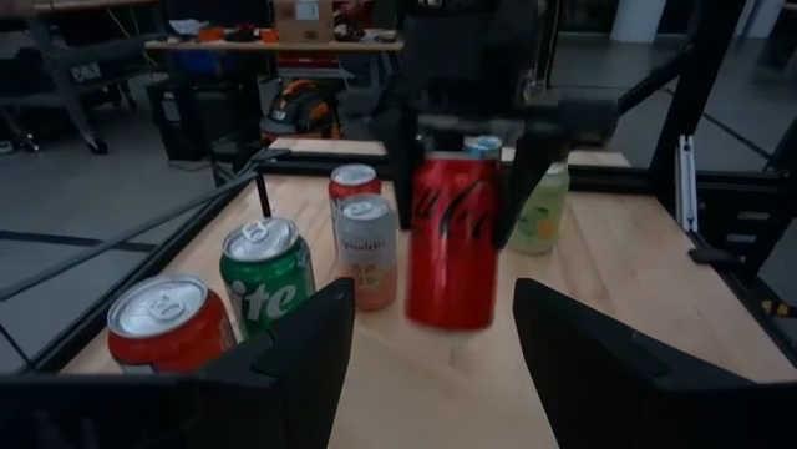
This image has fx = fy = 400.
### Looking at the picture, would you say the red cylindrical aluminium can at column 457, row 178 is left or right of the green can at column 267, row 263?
right

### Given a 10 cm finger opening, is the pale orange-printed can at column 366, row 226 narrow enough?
yep

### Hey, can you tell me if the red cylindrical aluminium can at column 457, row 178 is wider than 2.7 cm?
yep

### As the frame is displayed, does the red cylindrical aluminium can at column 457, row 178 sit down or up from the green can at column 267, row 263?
up

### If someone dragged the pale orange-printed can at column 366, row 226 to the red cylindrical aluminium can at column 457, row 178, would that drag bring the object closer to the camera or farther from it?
closer

